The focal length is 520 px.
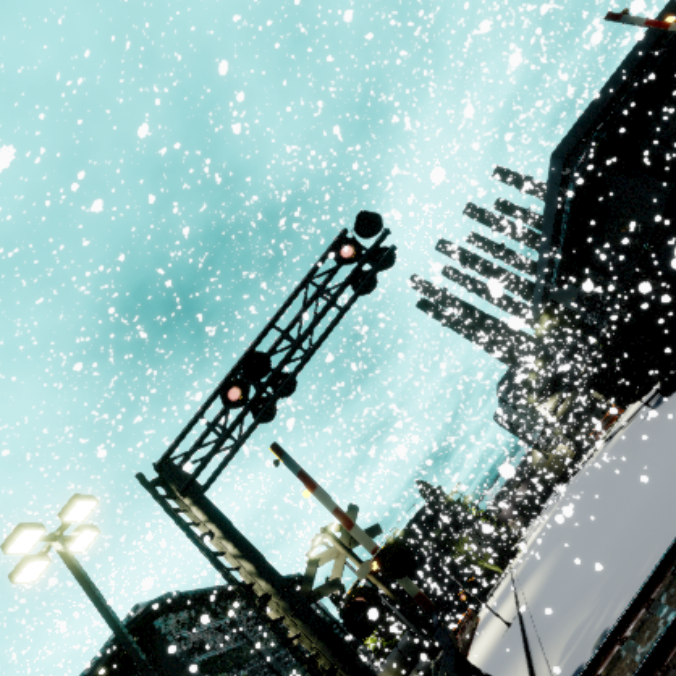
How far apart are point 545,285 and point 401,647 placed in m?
28.4

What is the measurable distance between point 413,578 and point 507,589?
2953 centimetres

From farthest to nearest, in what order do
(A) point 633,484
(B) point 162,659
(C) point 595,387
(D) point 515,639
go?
(C) point 595,387 > (B) point 162,659 > (A) point 633,484 > (D) point 515,639

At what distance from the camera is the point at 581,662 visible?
9.69 meters

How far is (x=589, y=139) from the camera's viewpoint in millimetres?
28006

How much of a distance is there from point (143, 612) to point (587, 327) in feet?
126

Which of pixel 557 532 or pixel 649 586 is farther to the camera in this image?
pixel 557 532

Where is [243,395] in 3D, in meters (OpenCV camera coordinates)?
(-2.14, 1.28, 11.43)

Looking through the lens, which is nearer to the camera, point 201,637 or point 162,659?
point 162,659

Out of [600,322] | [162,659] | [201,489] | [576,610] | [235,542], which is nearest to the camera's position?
[235,542]

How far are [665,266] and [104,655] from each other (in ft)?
125

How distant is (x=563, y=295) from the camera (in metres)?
41.9

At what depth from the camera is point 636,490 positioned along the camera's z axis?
667 inches

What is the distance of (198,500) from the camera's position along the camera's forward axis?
1152cm

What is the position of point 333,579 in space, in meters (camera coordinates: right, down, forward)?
(-0.11, 5.11, 10.85)

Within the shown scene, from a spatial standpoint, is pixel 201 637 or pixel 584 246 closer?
pixel 201 637

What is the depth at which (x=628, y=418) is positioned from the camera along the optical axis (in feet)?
134

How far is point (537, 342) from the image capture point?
78636mm

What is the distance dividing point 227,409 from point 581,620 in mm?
9401

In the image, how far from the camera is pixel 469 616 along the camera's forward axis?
40506 mm

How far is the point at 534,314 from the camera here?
45.8 metres

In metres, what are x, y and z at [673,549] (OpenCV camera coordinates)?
(5.02, 3.18, 7.93)

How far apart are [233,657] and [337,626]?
18.8 m
